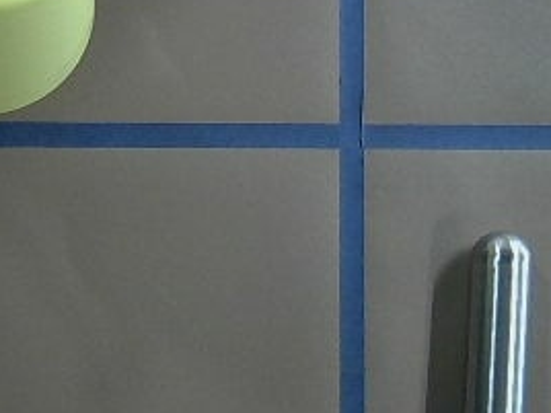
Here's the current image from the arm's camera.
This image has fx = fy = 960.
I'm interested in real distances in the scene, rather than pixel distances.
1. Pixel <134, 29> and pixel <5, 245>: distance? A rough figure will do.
10cm
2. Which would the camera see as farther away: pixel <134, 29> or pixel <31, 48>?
pixel <134, 29>
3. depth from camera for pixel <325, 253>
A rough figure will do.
38cm
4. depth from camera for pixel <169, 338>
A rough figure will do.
37cm
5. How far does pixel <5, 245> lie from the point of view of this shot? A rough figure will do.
37cm
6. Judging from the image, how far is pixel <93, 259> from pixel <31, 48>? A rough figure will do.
13cm
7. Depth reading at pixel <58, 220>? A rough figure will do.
37cm
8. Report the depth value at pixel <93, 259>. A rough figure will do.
37cm
